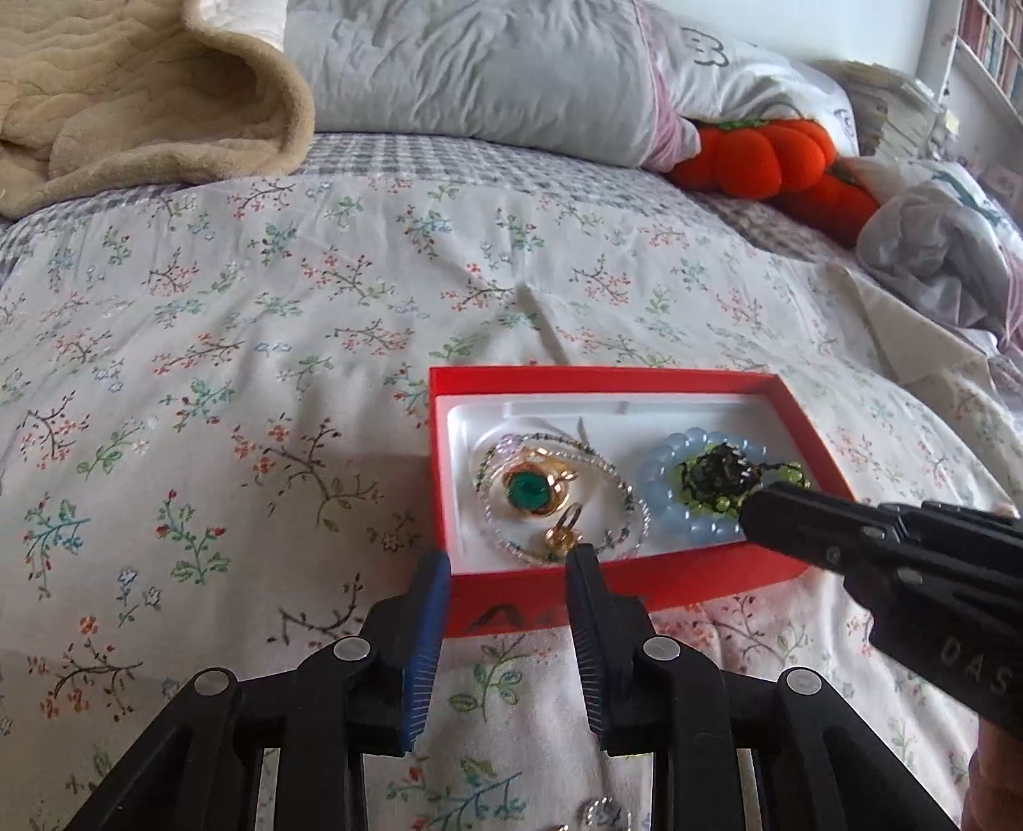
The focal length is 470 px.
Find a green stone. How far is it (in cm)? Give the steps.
Position in the image: (527, 489)
Opposite edges: (506, 491), (549, 491)
Size in the image = 549 − 506 = 43 px
True size ≈ 1.6 cm
Depth = focal length × true size / size in the image = 470 × 1.6 / 43 = 17.5 cm
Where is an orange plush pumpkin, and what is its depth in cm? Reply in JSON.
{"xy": [747, 160], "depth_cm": 63.0}
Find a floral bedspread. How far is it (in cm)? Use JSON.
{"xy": [215, 358], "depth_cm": 24.1}
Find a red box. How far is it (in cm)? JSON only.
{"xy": [516, 598], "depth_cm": 14.5}
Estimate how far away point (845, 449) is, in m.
0.29
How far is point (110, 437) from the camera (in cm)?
18.2
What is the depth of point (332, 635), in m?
0.16
